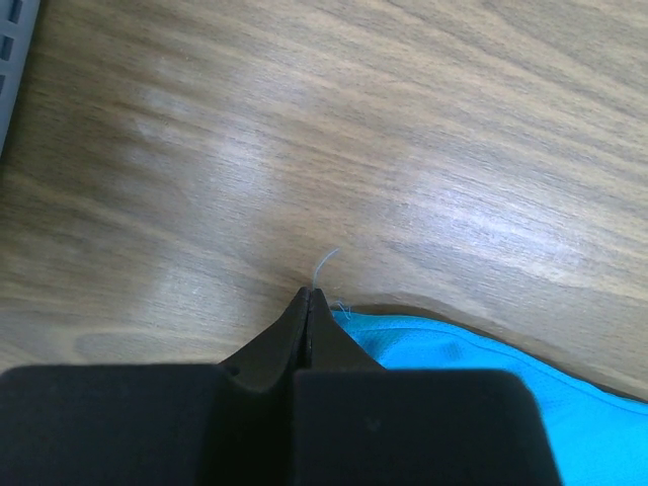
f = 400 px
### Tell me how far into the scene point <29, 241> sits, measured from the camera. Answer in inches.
5.7 inches

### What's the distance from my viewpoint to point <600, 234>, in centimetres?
15.3 centimetres

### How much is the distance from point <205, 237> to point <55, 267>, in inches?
2.3 inches

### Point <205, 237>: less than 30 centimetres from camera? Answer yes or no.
Yes

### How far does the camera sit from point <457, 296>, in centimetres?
15.6 centimetres

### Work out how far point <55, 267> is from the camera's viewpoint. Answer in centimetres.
14.7 centimetres

